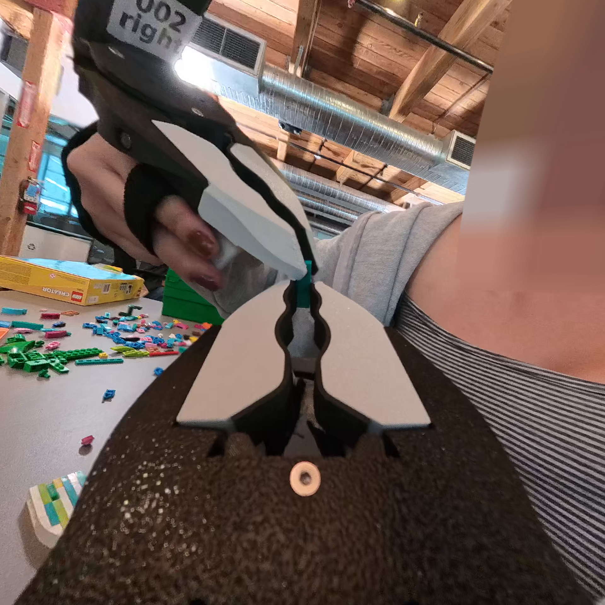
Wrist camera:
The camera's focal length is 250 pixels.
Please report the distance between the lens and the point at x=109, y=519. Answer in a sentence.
The distance between the lens and the point at x=109, y=519 is 47 mm.
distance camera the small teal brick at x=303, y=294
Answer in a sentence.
The camera's distance to the small teal brick at x=303, y=294 comes out to 133 mm.
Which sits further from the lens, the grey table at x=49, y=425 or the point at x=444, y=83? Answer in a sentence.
Between the point at x=444, y=83 and the grey table at x=49, y=425, the greater distance from the camera belongs to the point at x=444, y=83.
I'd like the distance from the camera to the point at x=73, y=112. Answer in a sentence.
The camera sees the point at x=73, y=112 at a depth of 3742 mm.
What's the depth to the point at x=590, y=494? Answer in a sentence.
Relative to the camera, the point at x=590, y=494 sits at a depth of 134 mm.
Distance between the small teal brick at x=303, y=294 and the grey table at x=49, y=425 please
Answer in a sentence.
Measured point to point, the small teal brick at x=303, y=294 and the grey table at x=49, y=425 are 232 mm apart.
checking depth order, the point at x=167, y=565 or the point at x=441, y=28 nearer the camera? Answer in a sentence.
In the comparison between the point at x=167, y=565 and the point at x=441, y=28, the closer to the camera is the point at x=167, y=565.
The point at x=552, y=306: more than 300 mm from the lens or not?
No.
